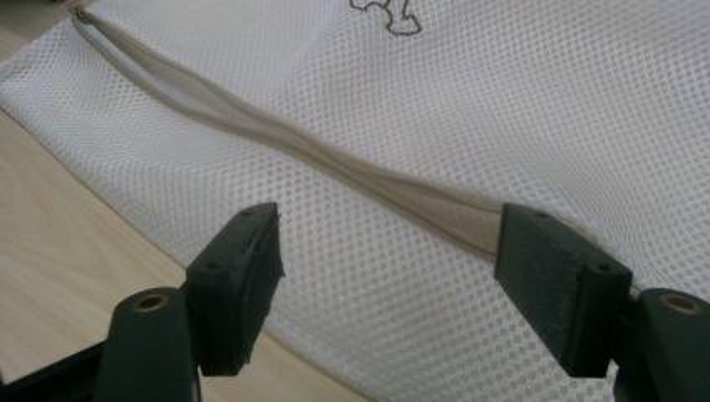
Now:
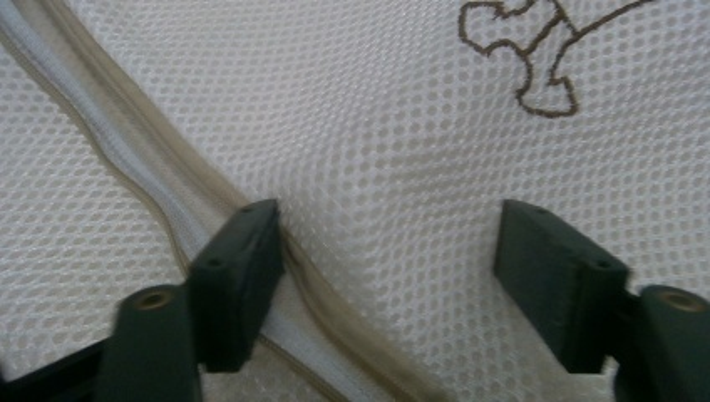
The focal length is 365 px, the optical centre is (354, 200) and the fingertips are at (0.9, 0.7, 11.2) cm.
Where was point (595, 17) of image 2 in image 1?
out of view
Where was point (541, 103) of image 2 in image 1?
[401, 28]
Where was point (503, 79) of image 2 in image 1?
[376, 20]
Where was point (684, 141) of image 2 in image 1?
[481, 34]
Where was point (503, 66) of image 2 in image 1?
[374, 13]
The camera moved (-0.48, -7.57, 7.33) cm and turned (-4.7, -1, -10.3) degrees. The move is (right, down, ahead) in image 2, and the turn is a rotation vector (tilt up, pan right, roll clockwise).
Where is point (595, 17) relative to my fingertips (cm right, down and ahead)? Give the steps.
In image 1: out of view, so can't triangulate
Estimated depth ≈ 12.1 cm
Right of the camera = (x - centre x) * depth / focal length = (595 - 354) * 12.1 / 365 = 8.0 cm
Down from the camera = (y - centre y) * depth / focal length = (17 - 200) * 12.1 / 365 = -6.1 cm
From the fingertips = (right, down, depth) - fingertips = (8.0, -6.1, 12.1) - (0.9, 0.7, 11.2) = (7.1, -6.8, 0.9) cm
Is that point where the fingertips would close? no
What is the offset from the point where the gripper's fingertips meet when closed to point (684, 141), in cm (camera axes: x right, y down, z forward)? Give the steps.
In image 1: (481, 34)
Lens distortion: small
Corrected for the turn = (481, 34) rotated by (4.7, 1, 10.3) degrees = (525, 23)
Parallax in x = 525 - 684 = -159 px
Pixels from centre = 525 - 354 = 171 px
Depth = (focal length * move right - pixels from centre * move ahead) / parallax = (365 * (-0.48) - 171 * 7.33) / (-159) = (-175.2 - 1253.43) / (-159) = -1428.63 / (-159) = 9.0 cm
Right of the camera = (x - centre x) * depth / focal length = (684 - 354) * 9.0 / 365 = 8.1 cm
Down from the camera = (y - centre y) * depth / focal length = (141 - 200) * 9.0 / 365 = -1.5 cm
From the fingertips = (right, down, depth) - fingertips = (8.1, -1.5, 9.0) - (0.9, 0.7, 11.2) = (7.2, -2.2, -2.2) cm
Is that point where the fingertips would close? no
